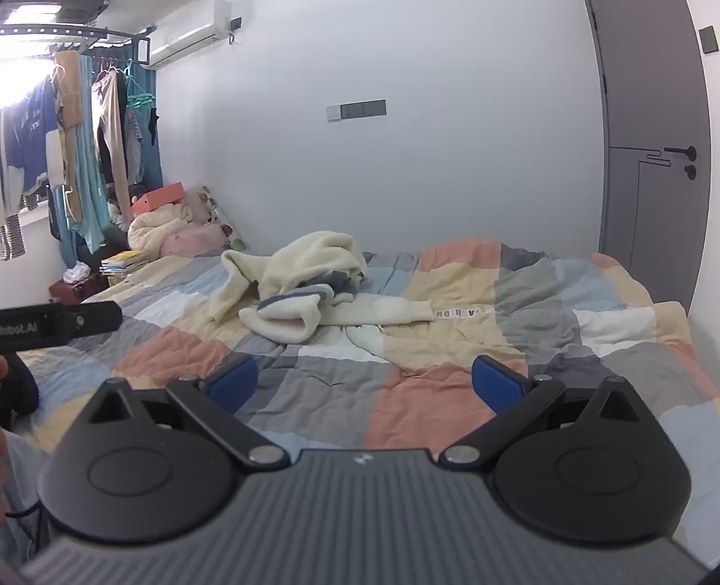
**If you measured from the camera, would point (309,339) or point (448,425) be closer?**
point (448,425)

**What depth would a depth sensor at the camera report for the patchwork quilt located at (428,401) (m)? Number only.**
0.44

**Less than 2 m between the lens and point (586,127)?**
yes

